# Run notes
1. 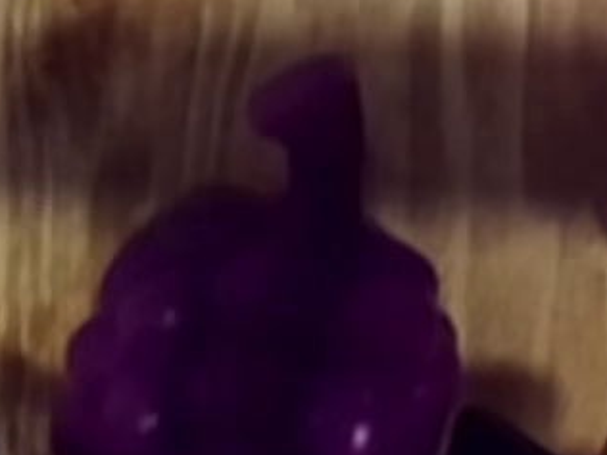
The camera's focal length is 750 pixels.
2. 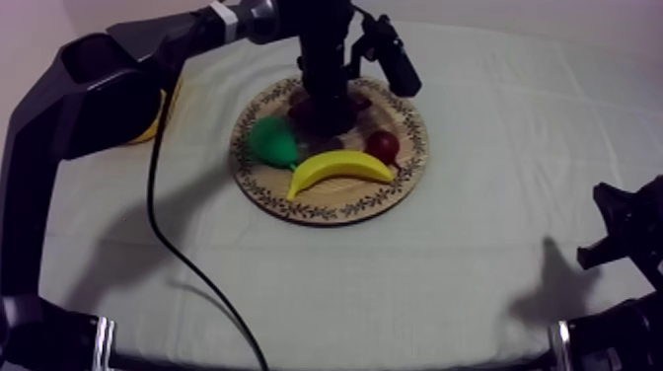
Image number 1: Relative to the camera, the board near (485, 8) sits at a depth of 5.6 in.
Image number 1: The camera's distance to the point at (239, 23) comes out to 5.8 in.
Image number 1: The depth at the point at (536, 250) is 6.1 in.
